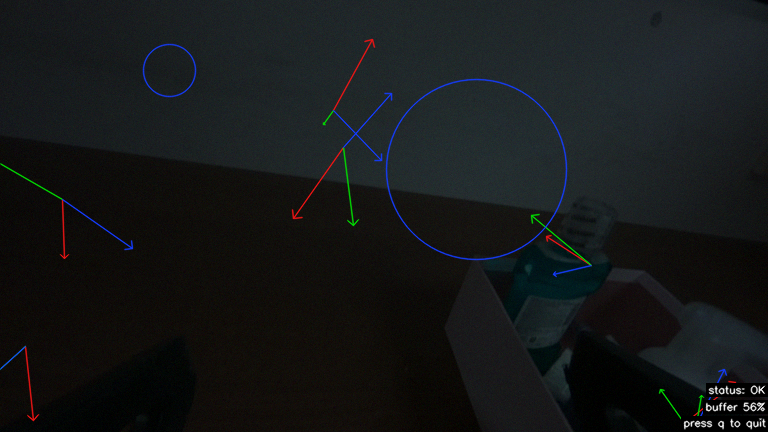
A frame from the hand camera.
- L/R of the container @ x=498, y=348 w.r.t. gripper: right
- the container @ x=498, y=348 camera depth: 0.293 metres
